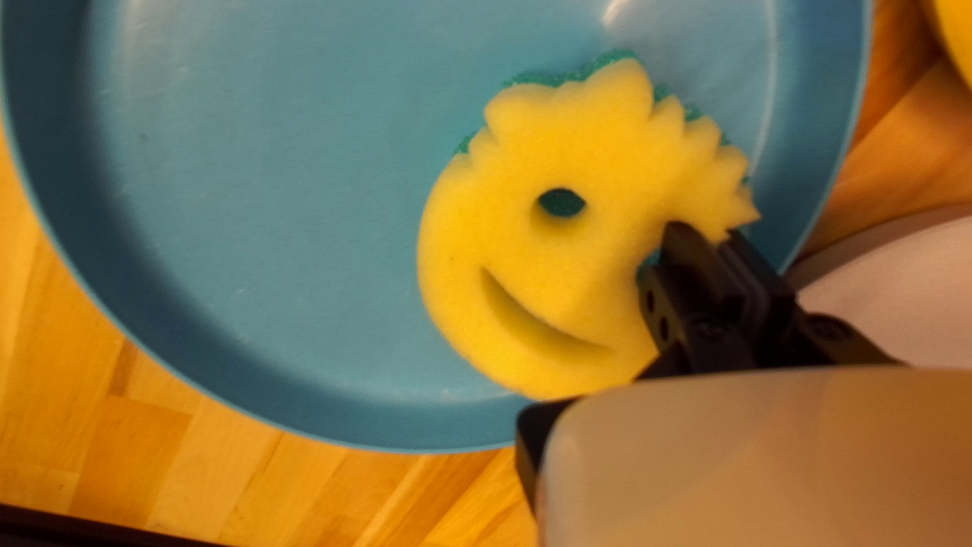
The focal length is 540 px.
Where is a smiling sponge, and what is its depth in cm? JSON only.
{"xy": [589, 166], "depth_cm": 14.0}
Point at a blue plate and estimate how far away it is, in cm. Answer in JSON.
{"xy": [238, 129], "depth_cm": 17.1}
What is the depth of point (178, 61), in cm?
15.9
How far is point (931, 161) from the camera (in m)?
0.211
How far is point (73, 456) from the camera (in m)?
0.245
